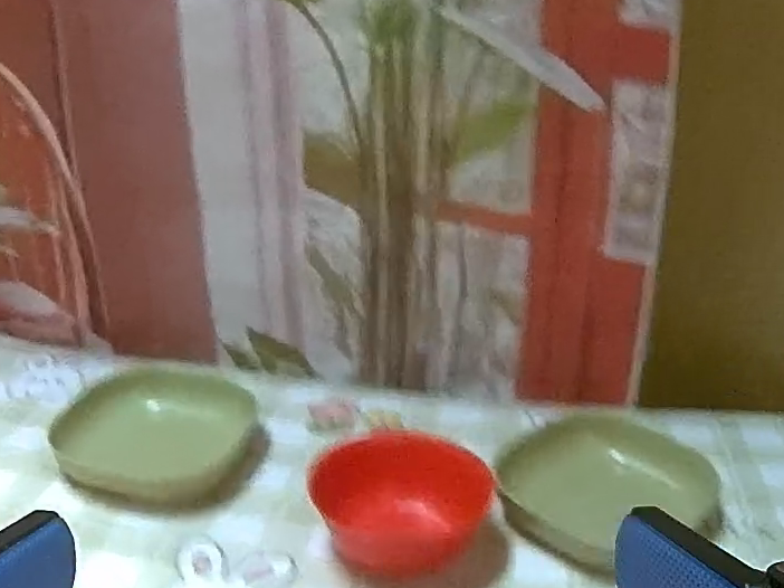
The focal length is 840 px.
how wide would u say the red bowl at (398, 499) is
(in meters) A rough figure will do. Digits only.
0.12
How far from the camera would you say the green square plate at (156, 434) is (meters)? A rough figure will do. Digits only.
0.68
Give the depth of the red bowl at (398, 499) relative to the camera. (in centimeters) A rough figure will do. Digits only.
59
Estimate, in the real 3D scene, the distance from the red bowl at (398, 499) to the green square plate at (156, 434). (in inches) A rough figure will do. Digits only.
9
